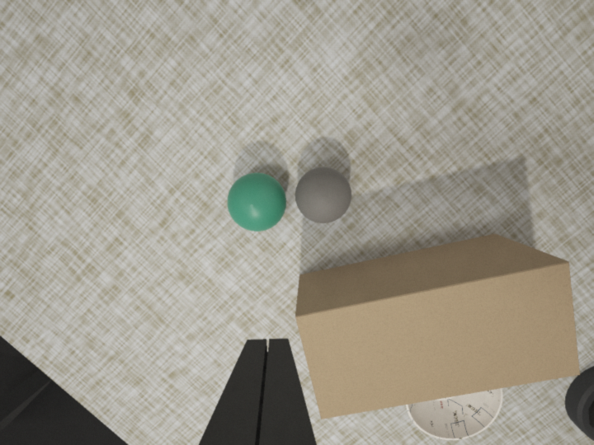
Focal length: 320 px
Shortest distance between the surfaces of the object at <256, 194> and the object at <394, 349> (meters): 0.063 meters
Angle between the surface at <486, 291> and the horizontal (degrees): 0°
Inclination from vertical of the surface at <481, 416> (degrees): 25°
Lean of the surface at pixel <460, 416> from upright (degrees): 35°
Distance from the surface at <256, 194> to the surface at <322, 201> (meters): 0.058 meters
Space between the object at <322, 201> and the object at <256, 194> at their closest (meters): 0.009 meters
